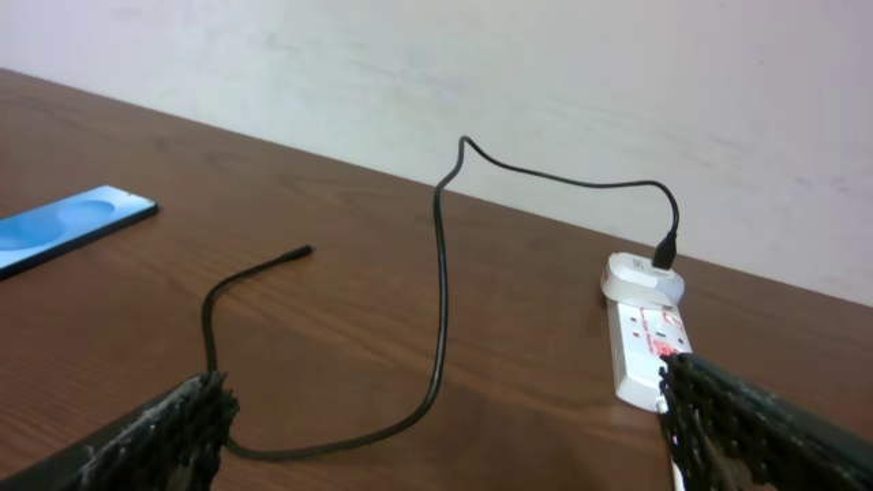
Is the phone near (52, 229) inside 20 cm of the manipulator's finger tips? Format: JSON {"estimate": false}
